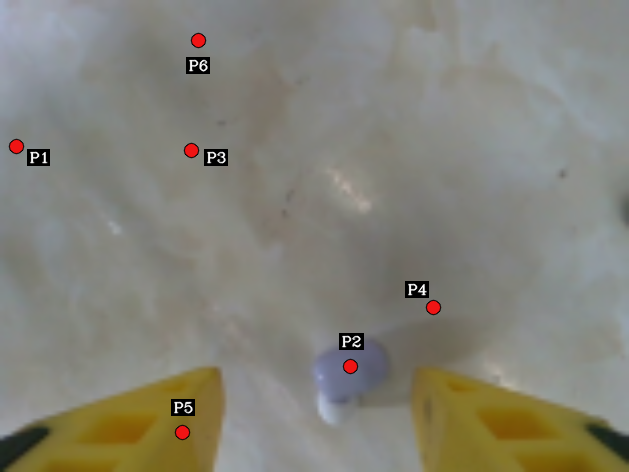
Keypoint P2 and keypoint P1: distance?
Somewhere around 0.147 metres.
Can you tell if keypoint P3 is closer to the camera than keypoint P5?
No
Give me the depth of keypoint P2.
Looks like 0.122 metres.
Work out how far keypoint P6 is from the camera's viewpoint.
Estimated at 0.129 metres.
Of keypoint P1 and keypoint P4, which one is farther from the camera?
Keypoint P1 is the more distant one.
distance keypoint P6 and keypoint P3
Estimated: 0.037 metres.
